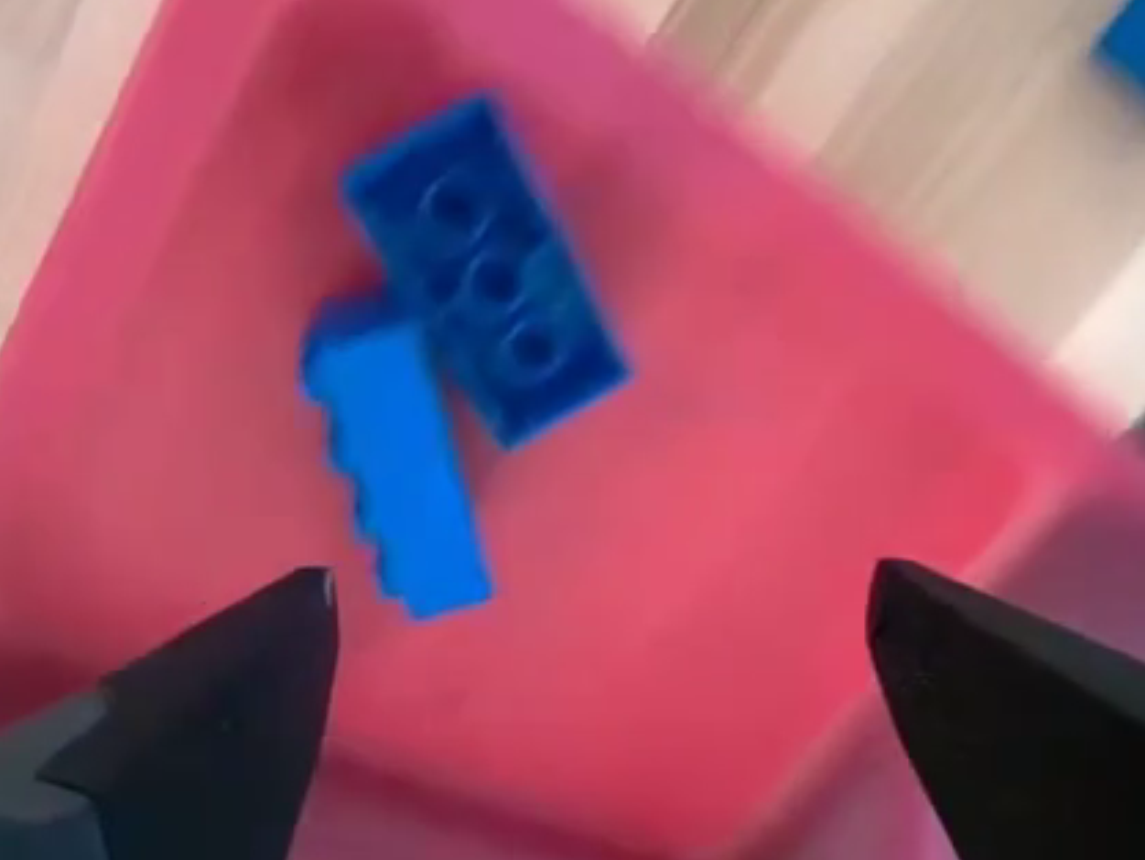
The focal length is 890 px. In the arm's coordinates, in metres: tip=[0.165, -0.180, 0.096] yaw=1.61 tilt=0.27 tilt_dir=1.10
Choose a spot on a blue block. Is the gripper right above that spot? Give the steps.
Blue block: at (462, 229)
Spot straight below the gripper: (478, 367)
Error right in the picture ≈ -0.002 m
Error up in the picture ≈ 0.028 m
Picture right, in the arm's axes = (cos(yaw), sin(yaw)) = (cos(1.61), sin(1.61)) = (-0.039, 0.999)
Picture up, in the arm's axes = (-sin(yaw), cos(yaw)) = (-0.999, -0.039)
Move = error right × picture right + error up × picture up = -0.002 × (-0.039, 0.999) + 0.028 × (-0.999, -0.039) = (-0.028, -0.003) m
New position = tip + move = (0.165, -0.180) + (-0.028, -0.003) = (0.137, -0.183) m
Distance to move = √((-0.028)² + (-0.003)²) = 0.028 m
Lined up (within 0.02 m)? 0.028 ≥ 0.02, so no
